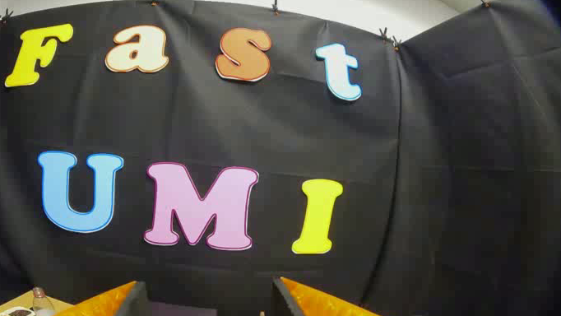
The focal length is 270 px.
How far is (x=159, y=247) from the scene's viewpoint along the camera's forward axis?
0.711 meters

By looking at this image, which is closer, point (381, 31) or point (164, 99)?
point (164, 99)

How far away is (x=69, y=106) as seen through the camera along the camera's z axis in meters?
0.650

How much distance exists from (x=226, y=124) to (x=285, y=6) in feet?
2.024

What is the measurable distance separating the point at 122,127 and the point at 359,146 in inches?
30.68

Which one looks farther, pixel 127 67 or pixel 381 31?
pixel 381 31

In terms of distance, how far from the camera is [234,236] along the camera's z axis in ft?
2.518

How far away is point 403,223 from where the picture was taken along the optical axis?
86.9 cm

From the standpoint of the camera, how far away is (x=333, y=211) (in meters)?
0.847

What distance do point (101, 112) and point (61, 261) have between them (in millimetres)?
628

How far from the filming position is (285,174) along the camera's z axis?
0.814 meters

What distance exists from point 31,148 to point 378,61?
135.8 cm

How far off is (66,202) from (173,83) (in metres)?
0.578

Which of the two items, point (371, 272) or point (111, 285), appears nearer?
point (111, 285)

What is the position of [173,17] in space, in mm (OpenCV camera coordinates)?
(-340, -582, 762)

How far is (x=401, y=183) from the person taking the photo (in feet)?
2.983

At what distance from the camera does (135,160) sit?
0.708m

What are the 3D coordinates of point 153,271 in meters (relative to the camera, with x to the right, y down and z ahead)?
(-0.381, 0.419, 0.698)

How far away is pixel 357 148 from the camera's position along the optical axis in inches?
34.98

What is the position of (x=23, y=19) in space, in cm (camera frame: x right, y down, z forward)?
(-106.7, -76.0, 57.2)

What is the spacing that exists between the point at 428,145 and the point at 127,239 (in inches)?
43.33
